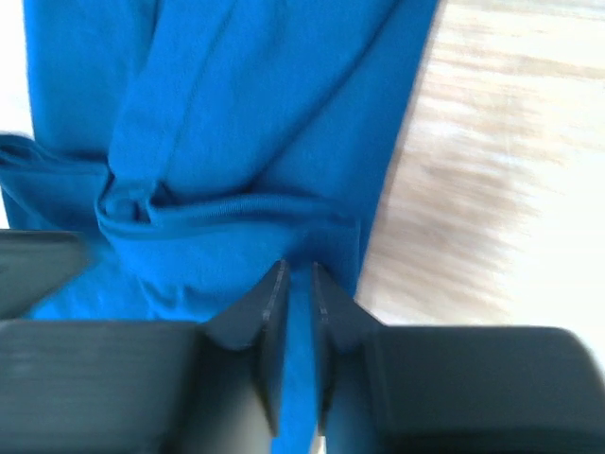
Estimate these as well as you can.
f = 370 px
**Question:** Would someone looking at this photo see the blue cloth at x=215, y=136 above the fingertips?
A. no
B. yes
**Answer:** B

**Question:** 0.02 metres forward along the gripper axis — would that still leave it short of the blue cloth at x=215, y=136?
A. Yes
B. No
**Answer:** A

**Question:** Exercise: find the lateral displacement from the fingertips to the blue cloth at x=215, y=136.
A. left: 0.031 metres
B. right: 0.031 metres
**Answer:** A

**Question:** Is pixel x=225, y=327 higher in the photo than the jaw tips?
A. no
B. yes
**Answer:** A

